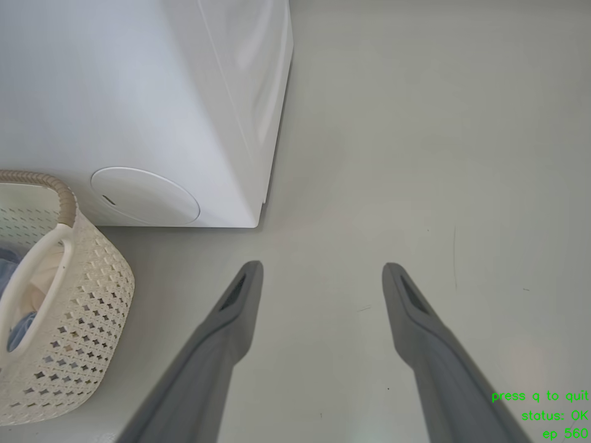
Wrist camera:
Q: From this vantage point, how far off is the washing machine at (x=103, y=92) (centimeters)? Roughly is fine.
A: 21
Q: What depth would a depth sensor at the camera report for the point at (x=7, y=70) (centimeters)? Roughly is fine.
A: 20
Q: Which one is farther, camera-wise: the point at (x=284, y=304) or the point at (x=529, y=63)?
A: point at (x=529, y=63)
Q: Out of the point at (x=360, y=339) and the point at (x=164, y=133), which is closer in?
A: point at (x=164, y=133)
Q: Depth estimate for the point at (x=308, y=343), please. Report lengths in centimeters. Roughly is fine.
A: 29
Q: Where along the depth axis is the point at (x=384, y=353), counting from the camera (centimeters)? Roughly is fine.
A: 28
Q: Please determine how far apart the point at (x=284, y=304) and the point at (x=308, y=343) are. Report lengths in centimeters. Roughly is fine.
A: 5
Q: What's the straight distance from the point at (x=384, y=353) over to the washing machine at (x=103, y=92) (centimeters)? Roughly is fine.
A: 31
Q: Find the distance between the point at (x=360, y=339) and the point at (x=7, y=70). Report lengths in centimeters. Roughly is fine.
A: 34
